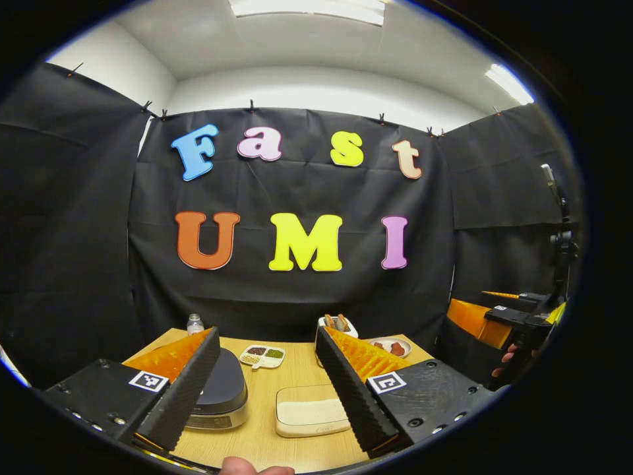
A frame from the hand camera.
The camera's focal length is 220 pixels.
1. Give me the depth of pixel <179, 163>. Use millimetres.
839 mm
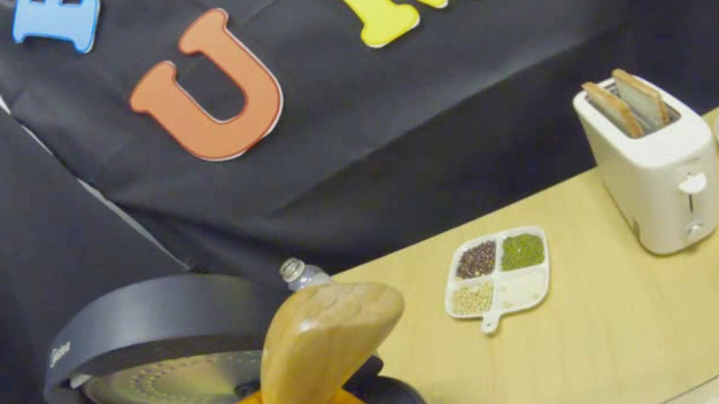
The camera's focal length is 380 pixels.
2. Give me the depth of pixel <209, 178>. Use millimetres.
774 mm
